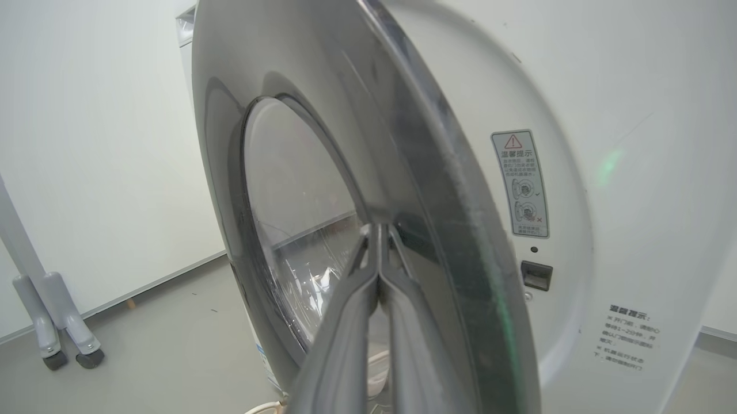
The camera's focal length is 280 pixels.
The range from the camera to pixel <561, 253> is 17.1 cm.
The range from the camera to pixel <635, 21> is 11.5 cm.
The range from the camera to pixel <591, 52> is 12.7 cm.
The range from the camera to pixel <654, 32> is 11.2 cm.
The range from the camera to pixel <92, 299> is 82.1 cm.
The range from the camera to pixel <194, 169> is 99.8 cm.
